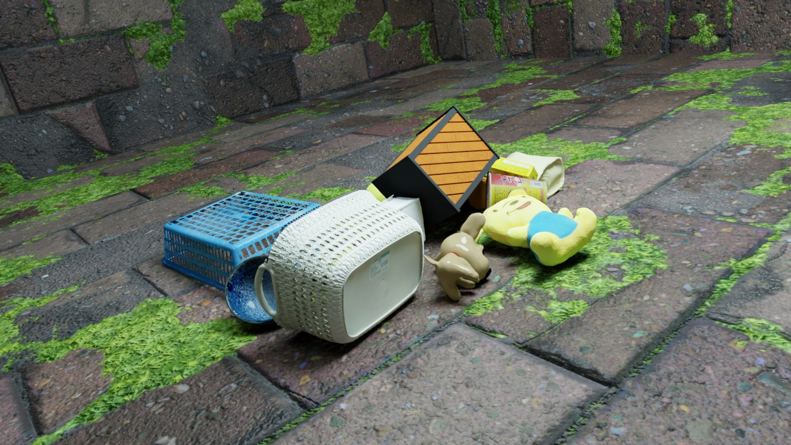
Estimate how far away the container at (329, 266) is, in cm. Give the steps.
Opposite edges: (276, 322), (409, 215)
Real size ≈ 25.6 cm
Size in pixels = sqrt((409 - 276)^2 + (322 - 215)^2) = 171 px
Focal length ≈ 570 px
Distance from the camera = focal length * real size / size in pixels = 570 * 25.6 / 171 = 85.3 cm
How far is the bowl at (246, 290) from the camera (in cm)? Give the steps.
Opposite edges: (257, 255), (256, 323)
Real size ≈ 11.1 cm
Size in pixels = sqrt((257 - 256)^2 + (323 - 255)^2) = 68 px
Distance from the camera = focal length * real size / size in pixels = 570 * 11.1 / 68 = 93.0 cm
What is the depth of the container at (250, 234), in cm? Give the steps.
Opposite edges: (162, 261), (319, 206)
Real size ≈ 34.2 cm
Size in pixels = sqrt((319 - 162)^2 + (261 - 206)^2) = 166 px
Distance from the camera = focal length * real size / size in pixels = 570 * 34.2 / 166 = 117.4 cm
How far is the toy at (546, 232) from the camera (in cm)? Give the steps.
Opposite edges: (482, 212), (587, 243)
Real size ≈ 18.9 cm
Size in pixels = sqrt((587 - 482)^2 + (243 - 212)^2) = 109 px
Distance from the camera = focal length * real size / size in pixels = 570 * 18.9 / 109 = 98.8 cm
